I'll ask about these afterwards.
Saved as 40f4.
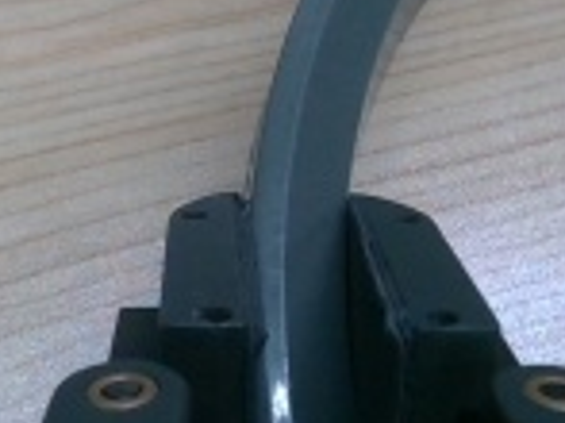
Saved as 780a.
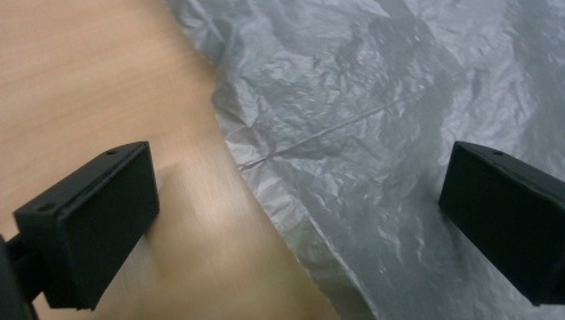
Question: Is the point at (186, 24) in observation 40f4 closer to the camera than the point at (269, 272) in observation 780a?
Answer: No.

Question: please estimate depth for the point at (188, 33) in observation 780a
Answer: 11.6 centimeters.

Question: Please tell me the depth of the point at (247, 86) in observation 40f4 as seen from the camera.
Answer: 13.1 centimeters.

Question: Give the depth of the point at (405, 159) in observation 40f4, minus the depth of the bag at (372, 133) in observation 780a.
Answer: 2.3 centimeters.

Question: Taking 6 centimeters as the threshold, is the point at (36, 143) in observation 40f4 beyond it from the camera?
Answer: Yes.

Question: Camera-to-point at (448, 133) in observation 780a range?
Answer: 10.3 centimeters.

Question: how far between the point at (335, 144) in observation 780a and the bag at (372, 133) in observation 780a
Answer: 1.4 centimeters.

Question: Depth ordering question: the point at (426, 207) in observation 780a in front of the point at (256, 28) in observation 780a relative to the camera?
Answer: Yes.

